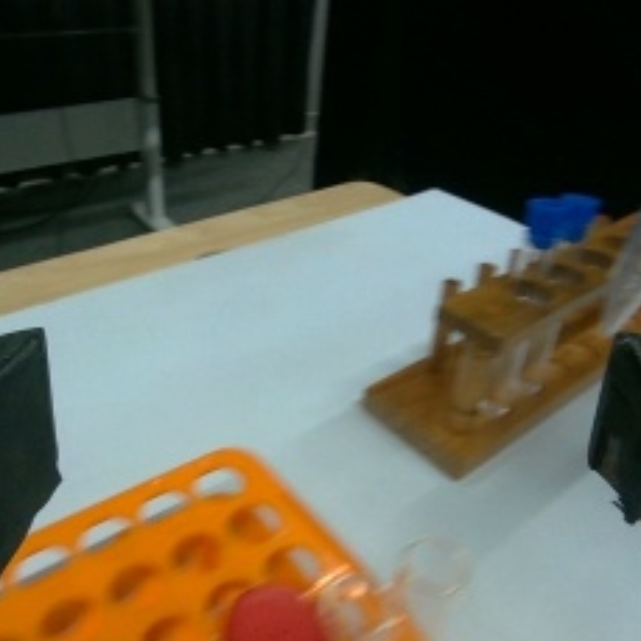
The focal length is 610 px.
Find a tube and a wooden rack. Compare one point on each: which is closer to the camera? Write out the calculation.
Tube: at (275, 631), depth ~ 10.8 cm
Wooden rack: at (496, 379), depth ~ 30.8 cm
Compare the depths: 10.8 < 30.8
Closer: tube
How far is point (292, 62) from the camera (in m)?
2.501
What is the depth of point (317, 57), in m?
2.563
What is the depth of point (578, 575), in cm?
25.8
